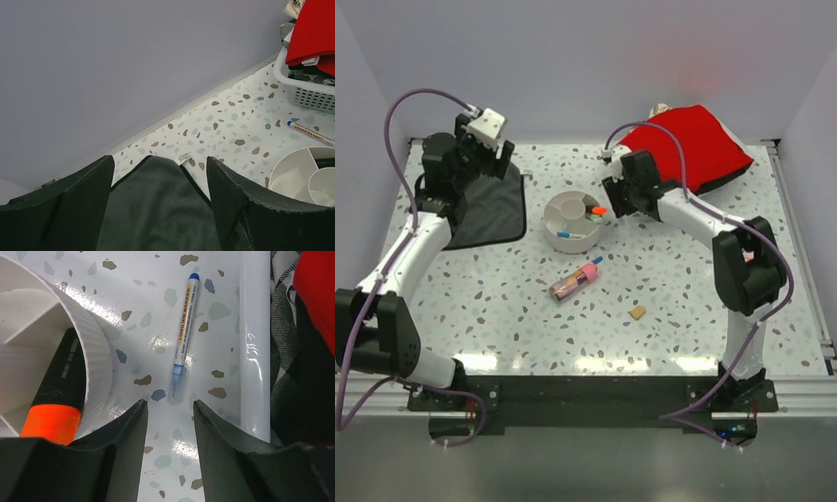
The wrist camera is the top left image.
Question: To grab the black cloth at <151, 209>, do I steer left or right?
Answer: Left

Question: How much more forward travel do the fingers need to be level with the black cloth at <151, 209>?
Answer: 7.1 cm

